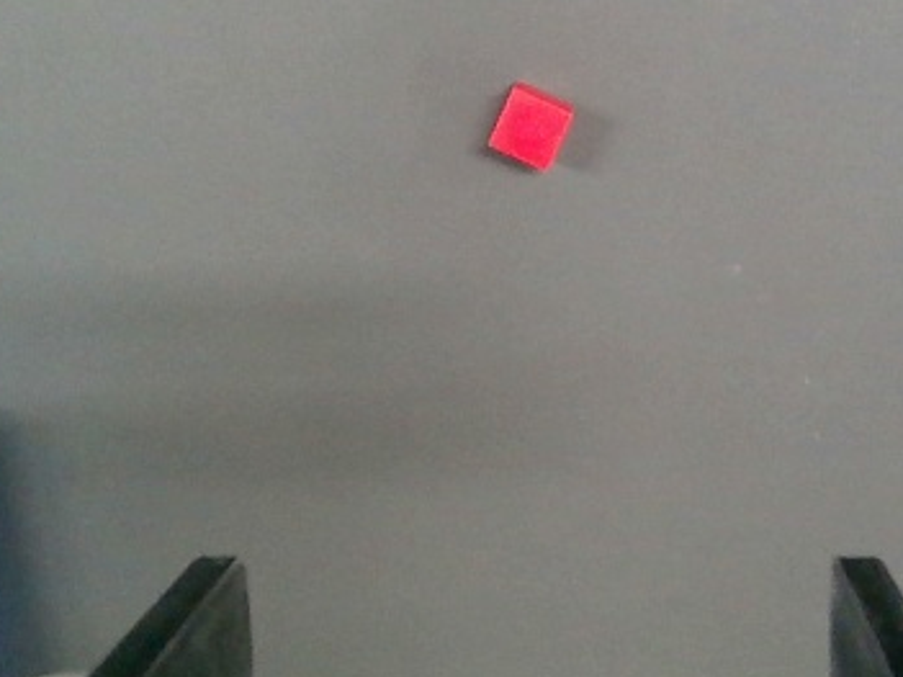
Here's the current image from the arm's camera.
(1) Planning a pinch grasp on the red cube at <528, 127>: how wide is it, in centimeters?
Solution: 4.1 centimeters
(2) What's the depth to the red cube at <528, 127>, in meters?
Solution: 0.546 meters
